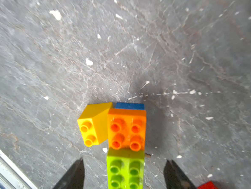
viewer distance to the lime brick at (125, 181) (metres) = 0.131
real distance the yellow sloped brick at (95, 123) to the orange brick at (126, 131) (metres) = 0.042
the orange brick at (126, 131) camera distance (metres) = 0.121
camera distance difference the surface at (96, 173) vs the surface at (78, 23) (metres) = 0.085
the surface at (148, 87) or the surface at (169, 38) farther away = surface at (148, 87)
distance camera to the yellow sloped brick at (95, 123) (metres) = 0.149
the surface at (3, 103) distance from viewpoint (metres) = 0.188
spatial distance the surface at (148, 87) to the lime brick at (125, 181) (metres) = 0.086
